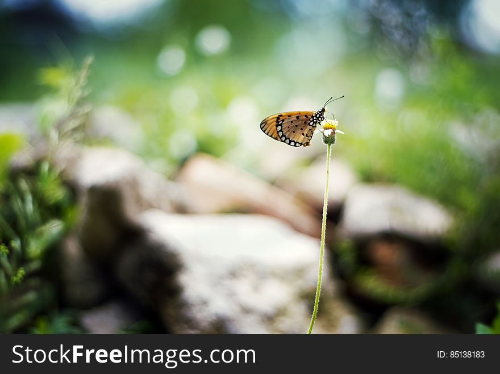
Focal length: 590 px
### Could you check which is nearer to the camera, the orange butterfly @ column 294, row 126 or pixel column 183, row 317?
orange butterfly @ column 294, row 126

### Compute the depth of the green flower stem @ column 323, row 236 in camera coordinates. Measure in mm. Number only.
299

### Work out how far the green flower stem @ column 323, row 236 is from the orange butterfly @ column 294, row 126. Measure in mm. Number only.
64

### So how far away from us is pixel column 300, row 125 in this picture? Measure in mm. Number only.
322

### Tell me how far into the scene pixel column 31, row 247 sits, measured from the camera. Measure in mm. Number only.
407

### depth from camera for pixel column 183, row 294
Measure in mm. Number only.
469

